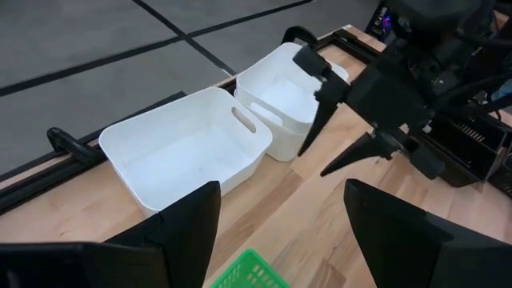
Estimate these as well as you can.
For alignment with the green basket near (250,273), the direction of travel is left.
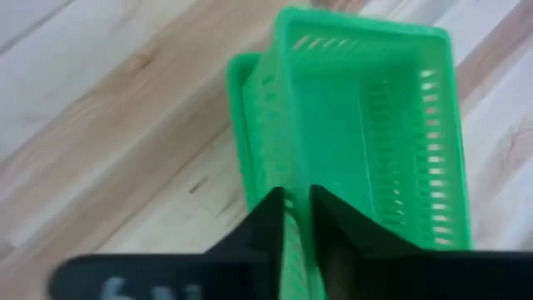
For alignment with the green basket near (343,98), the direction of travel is right.
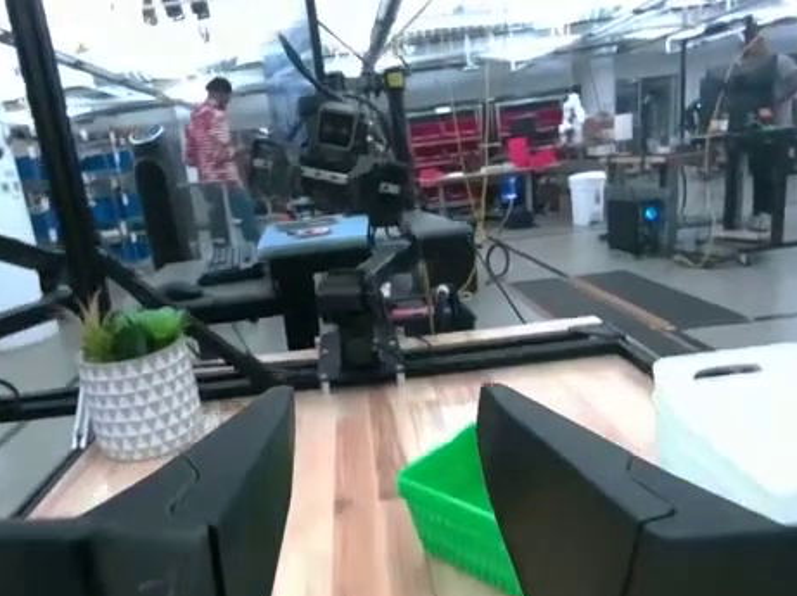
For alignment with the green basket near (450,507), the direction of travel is right.
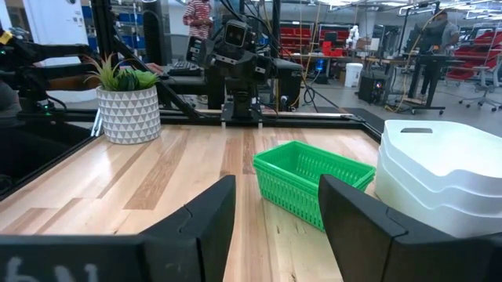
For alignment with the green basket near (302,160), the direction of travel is right.
